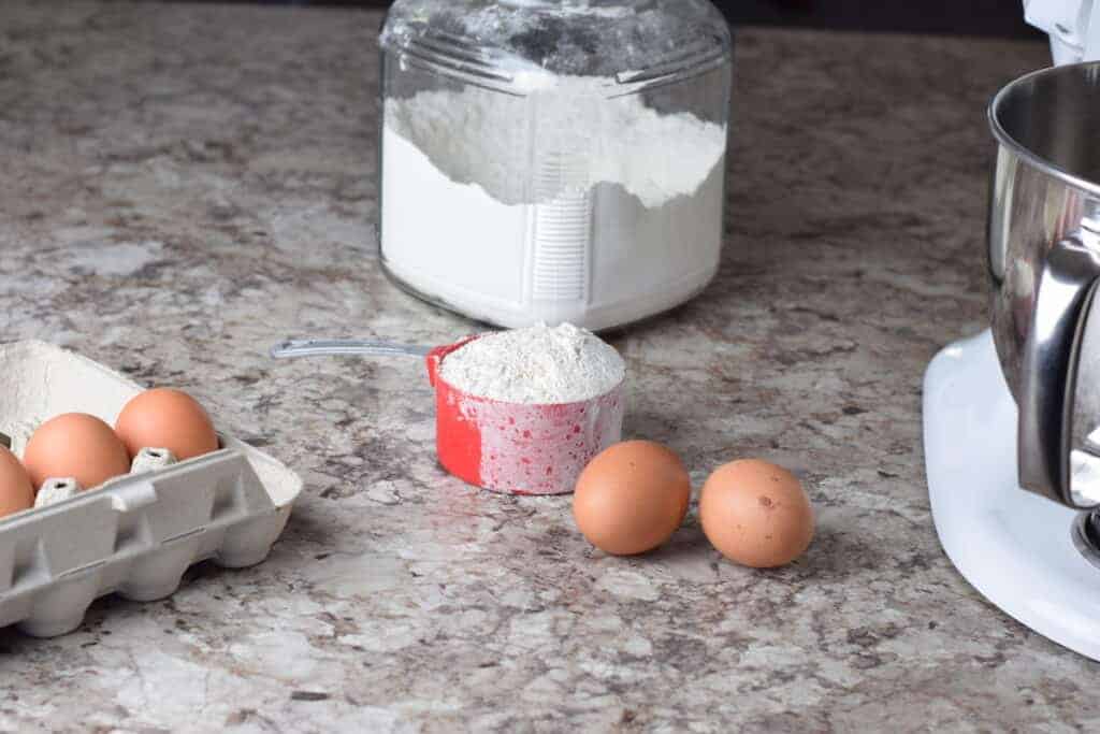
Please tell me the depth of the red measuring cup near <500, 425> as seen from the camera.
Around 102 centimetres
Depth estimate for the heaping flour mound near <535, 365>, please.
Around 102 centimetres
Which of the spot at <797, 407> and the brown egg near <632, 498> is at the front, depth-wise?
The brown egg near <632, 498>
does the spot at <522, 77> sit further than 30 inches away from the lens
Yes
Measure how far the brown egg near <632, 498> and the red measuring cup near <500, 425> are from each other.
Around 8 centimetres
